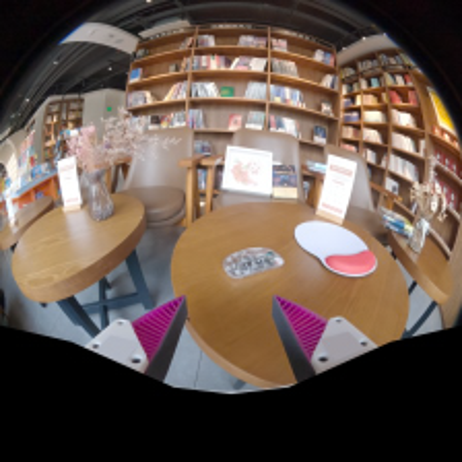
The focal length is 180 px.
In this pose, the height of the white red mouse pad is 1.8 centimetres.
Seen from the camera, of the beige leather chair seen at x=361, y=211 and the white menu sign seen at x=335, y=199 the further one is the beige leather chair.
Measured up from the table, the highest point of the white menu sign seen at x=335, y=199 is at 20.4 centimetres.
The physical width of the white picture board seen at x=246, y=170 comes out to 27.6 centimetres.
